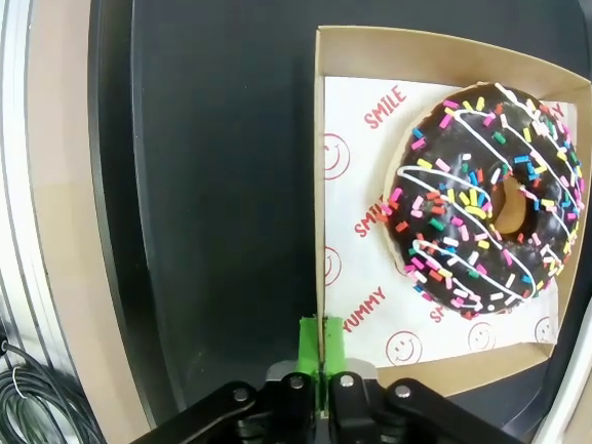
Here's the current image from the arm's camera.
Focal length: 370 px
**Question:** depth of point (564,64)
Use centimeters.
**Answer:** Around 15.2 cm.

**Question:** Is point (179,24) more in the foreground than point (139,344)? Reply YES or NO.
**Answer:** YES

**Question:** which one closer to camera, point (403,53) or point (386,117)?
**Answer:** Point (403,53) sits closer.

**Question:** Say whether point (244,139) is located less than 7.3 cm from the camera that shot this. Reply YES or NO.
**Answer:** NO

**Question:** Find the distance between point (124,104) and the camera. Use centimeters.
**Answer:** Maybe 13.4 cm.

